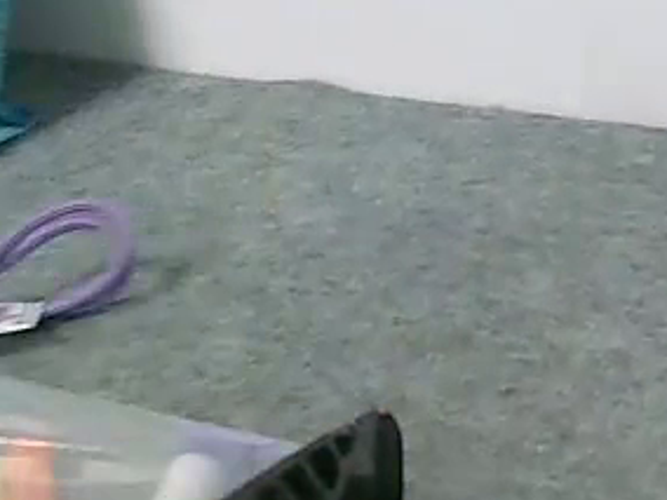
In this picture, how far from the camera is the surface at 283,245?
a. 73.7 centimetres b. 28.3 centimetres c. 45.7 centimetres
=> c.
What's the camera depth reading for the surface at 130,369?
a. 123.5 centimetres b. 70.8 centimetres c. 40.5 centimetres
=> c.
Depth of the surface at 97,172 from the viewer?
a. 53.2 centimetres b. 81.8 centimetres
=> a.
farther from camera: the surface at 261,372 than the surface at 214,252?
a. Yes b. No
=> b.
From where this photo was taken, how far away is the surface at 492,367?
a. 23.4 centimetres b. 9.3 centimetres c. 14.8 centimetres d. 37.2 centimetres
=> d.
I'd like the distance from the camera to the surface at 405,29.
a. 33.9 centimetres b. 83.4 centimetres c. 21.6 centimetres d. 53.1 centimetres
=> d.
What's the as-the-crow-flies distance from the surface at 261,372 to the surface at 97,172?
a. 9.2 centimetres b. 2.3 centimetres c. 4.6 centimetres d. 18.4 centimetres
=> d.
